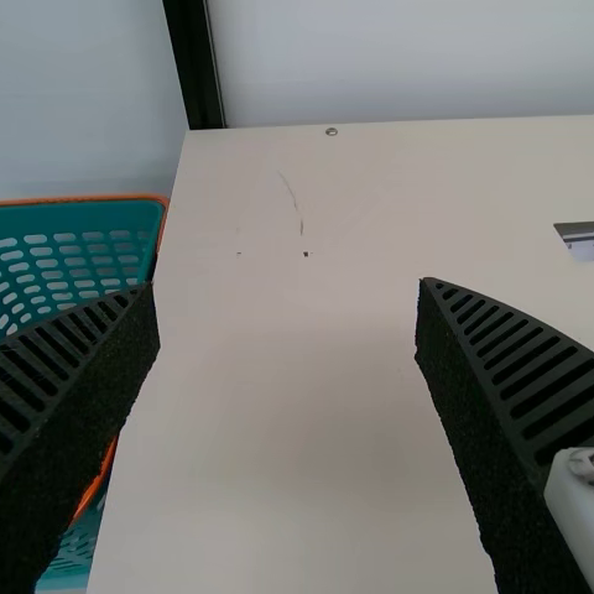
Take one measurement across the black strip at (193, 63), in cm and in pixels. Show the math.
True span ~ 4.1 cm
Edge pixels: (177, 67), (215, 60)
Span in the image = sqrt((215 - 177)**2 + (67 - 60)**2) = 39 px
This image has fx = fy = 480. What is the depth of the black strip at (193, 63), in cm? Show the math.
Distance = focal length * true span / span in the image = 480 * 4.1 / 39 = 50.5 cm
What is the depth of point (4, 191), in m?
0.650
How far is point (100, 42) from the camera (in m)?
0.528
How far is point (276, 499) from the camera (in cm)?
28.6
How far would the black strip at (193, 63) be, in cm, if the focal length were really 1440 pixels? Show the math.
Distance = focal length * true span / span in the image = 1440 * 4.1 / 39 = 151.4 cm
